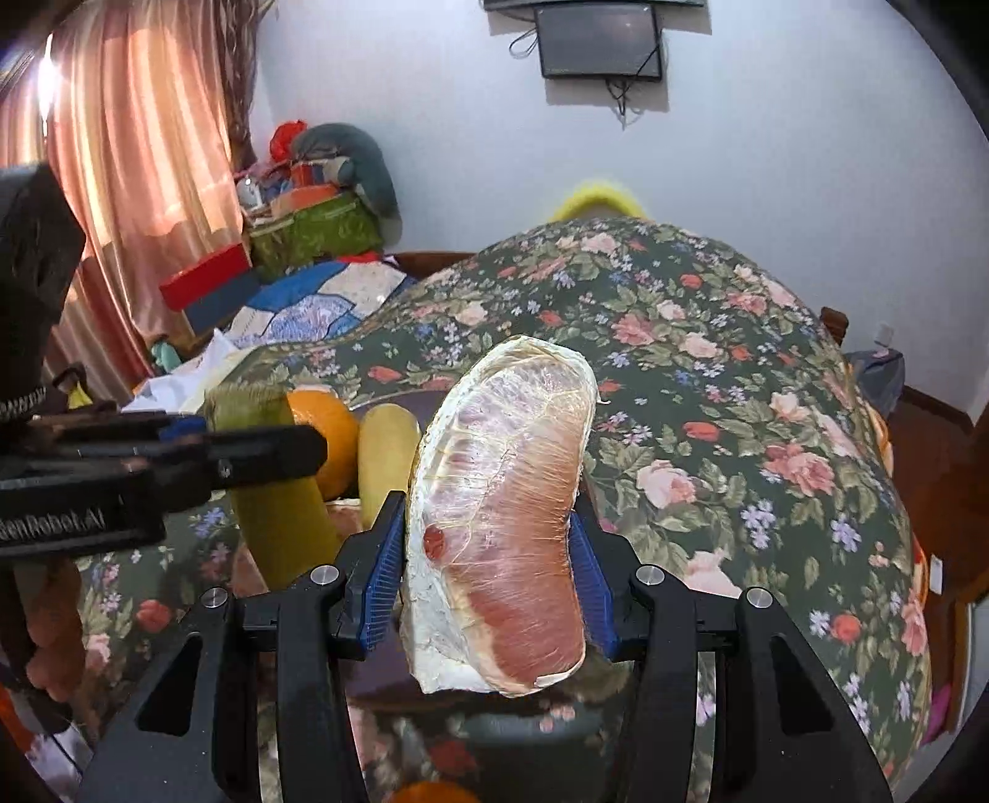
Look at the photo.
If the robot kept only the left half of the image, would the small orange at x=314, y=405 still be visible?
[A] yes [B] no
A
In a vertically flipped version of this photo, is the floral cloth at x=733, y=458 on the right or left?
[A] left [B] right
B
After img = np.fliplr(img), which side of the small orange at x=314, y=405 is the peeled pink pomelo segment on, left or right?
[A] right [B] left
B
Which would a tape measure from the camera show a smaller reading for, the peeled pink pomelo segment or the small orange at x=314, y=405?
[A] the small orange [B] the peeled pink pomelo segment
B
